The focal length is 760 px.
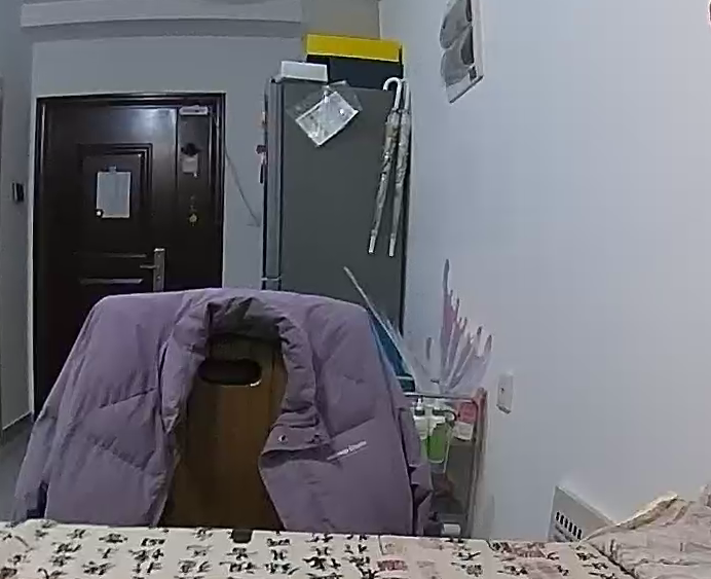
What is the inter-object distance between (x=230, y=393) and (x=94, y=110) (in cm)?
389.7

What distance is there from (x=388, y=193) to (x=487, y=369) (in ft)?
3.99

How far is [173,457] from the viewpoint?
3.532 ft

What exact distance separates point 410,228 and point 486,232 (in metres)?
0.91

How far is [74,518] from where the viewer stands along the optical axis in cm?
103.2

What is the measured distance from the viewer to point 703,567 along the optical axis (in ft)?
1.80

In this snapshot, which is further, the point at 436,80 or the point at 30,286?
the point at 30,286

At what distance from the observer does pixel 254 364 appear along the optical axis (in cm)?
114.9

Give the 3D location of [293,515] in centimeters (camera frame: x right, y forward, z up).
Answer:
(-8.7, 106.7, -32.4)

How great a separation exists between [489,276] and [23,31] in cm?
356.6

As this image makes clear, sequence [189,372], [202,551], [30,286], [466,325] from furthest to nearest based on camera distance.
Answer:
1. [30,286]
2. [466,325]
3. [189,372]
4. [202,551]

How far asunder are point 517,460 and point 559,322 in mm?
364

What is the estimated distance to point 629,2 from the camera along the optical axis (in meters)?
1.28

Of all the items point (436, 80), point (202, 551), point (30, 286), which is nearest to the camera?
point (202, 551)

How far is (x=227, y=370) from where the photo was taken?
3.792 feet

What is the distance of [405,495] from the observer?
1.13 metres

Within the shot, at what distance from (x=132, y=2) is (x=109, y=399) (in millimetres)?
3865

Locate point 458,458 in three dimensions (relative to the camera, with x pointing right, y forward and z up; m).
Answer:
(0.281, 2.004, -0.435)

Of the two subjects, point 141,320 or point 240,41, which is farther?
point 240,41

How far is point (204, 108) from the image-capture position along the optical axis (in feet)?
15.29

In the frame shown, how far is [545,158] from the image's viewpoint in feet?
5.56

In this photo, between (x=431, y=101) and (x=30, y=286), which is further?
(x=30, y=286)

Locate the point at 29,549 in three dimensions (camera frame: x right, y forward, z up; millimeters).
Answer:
(-235, 494, -184)
